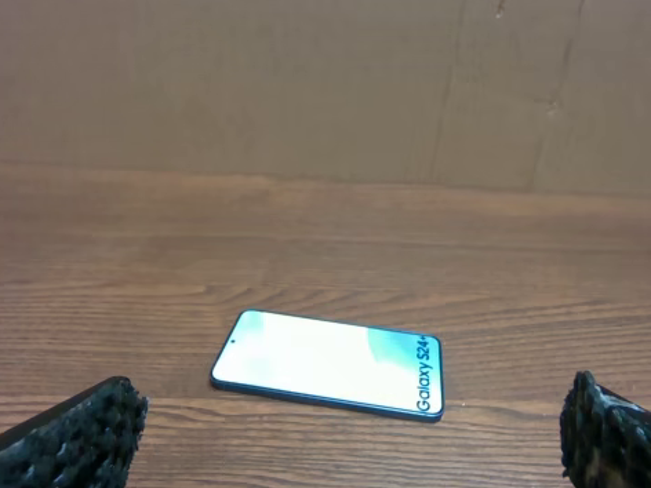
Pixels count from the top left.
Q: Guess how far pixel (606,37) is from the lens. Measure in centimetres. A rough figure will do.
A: 53 cm.
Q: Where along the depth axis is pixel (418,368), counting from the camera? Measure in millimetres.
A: 316 mm.
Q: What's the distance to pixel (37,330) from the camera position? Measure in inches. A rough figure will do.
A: 14 in.
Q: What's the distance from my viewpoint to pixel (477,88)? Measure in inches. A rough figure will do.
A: 22 in.
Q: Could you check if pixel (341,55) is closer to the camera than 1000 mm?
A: Yes.
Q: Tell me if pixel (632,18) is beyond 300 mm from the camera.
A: Yes.
